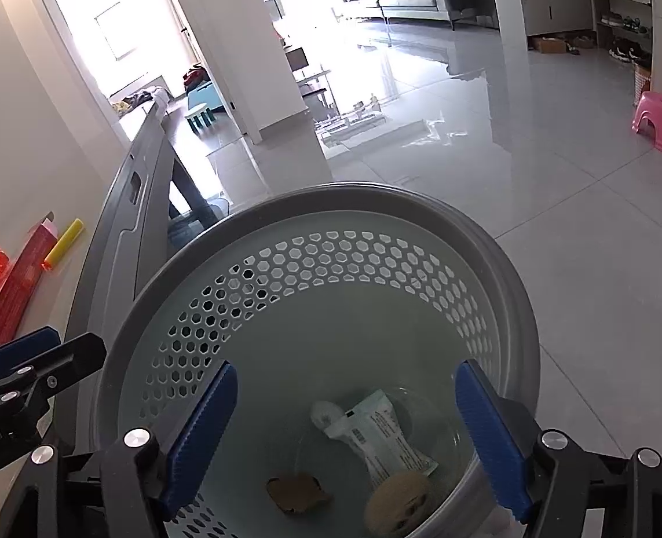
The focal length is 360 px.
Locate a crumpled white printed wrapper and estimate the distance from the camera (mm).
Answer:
[384,437], 335 mm

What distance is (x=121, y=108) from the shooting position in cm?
330.8

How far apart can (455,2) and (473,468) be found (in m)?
4.56

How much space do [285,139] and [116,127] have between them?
1.50 meters

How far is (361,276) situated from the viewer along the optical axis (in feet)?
0.96

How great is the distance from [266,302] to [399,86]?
100.08 inches

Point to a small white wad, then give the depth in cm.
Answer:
(326,415), 36.5 cm

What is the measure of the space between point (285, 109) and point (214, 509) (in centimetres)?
248.7

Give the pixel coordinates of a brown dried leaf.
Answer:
(298, 493)

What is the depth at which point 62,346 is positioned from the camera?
0.12 meters

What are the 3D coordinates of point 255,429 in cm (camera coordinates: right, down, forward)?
(-7.6, 15.8, 32.1)

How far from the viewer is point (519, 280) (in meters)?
0.15

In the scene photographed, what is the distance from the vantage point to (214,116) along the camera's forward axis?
3272mm

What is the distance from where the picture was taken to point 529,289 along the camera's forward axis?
95.4 cm

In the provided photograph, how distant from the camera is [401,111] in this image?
2.05 meters

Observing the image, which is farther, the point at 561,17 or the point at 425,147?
the point at 561,17

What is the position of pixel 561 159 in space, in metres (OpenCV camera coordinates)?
(1.028, -0.506, 1.306)

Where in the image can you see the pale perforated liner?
(447, 308)

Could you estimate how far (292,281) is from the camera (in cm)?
30.9

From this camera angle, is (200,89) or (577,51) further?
(200,89)

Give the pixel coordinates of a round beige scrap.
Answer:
(395, 504)
